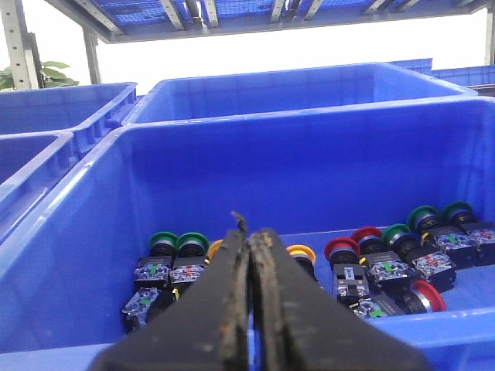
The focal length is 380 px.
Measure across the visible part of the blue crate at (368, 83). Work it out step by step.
Physical size: about 42.5 cm
Edge pixels: (137, 102), (432, 78)
Apparent size = sqrt((432 - 137)^2 + (102 - 78)^2) = 296 px
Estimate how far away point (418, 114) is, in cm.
42.7
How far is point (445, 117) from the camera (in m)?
0.43
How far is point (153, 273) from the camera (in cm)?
38.3
